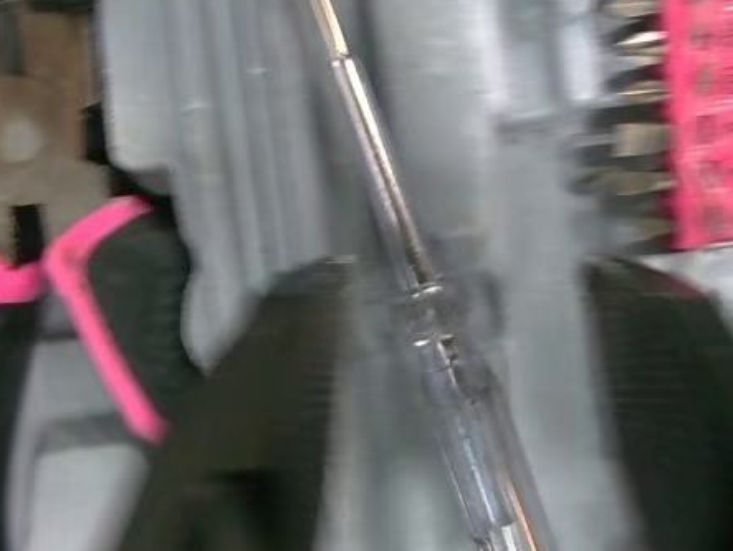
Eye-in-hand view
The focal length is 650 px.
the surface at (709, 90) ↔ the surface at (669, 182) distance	0.02 meters
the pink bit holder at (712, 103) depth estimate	0.11 meters
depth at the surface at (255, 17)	0.11 meters
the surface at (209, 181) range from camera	0.11 meters
